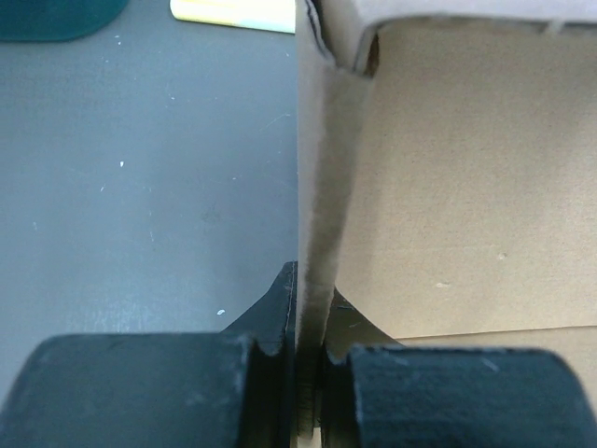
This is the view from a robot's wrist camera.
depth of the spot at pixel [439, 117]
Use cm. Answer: Maybe 10.3 centimetres.
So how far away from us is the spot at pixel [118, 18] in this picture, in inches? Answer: 9.4 inches or so.
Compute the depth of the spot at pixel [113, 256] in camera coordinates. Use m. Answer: I'd say 0.205 metres.
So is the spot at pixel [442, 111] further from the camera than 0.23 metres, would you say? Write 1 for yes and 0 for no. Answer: 0
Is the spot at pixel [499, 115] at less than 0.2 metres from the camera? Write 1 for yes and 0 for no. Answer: 1
